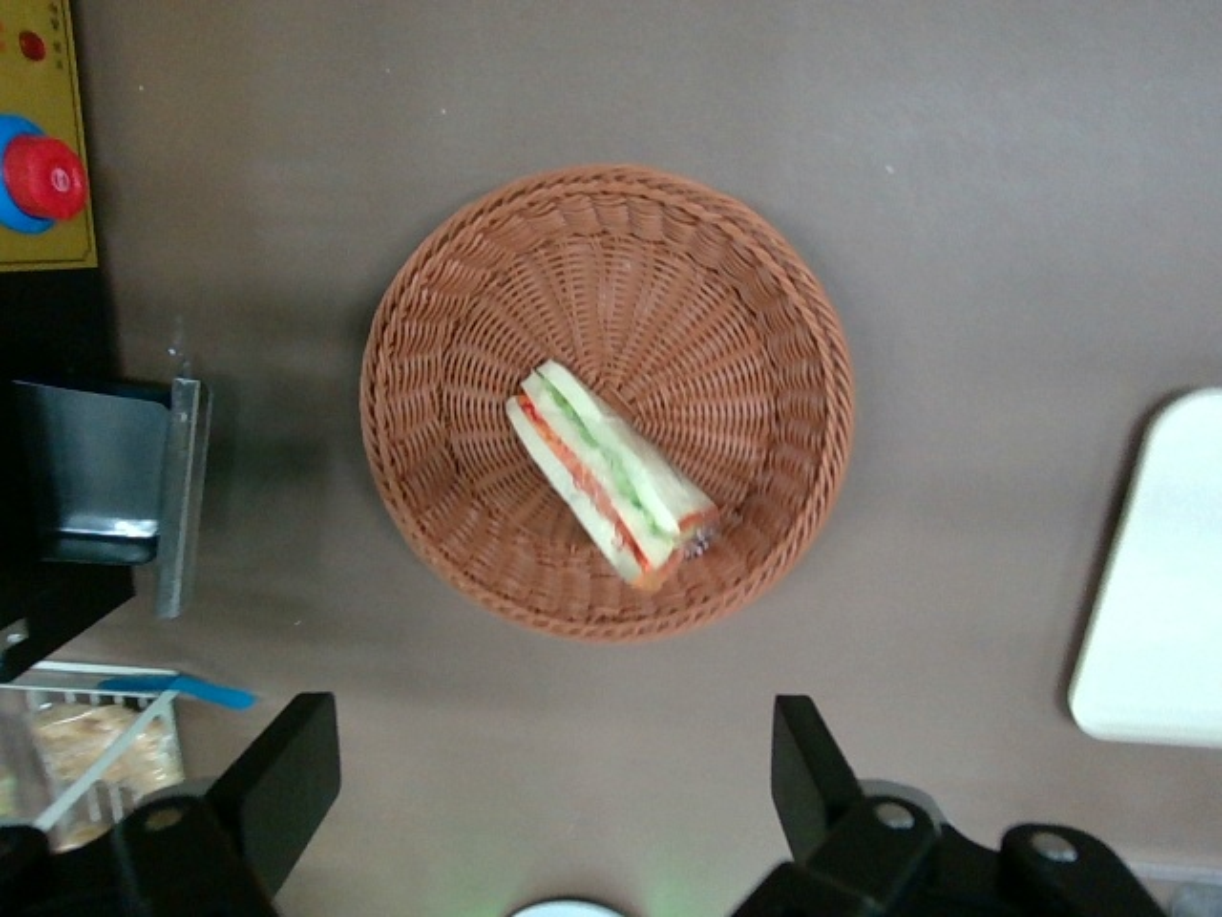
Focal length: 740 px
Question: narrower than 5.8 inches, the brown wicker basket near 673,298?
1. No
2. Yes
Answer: 1. No

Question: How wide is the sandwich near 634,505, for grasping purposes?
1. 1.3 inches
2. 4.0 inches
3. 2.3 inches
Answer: 3. 2.3 inches

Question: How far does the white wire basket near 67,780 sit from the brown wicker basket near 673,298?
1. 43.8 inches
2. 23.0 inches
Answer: 2. 23.0 inches

